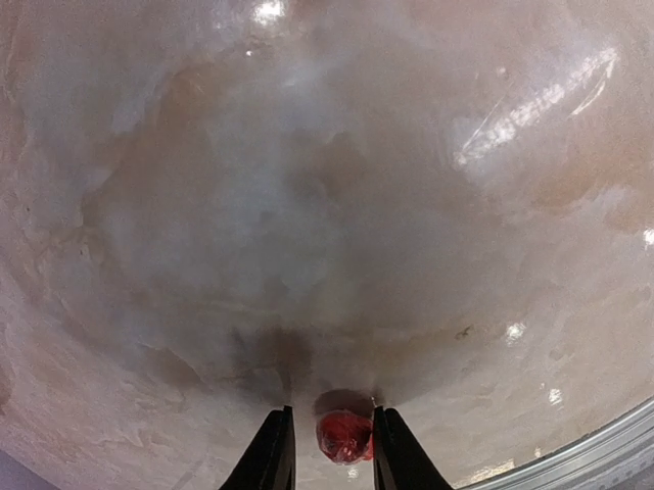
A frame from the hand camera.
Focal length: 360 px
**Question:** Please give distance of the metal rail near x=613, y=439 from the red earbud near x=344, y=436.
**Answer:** Estimated: 5.8 inches.

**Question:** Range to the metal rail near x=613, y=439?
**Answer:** 4.7 inches from the camera.

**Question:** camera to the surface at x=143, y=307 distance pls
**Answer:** Roughly 3.3 inches from the viewpoint.

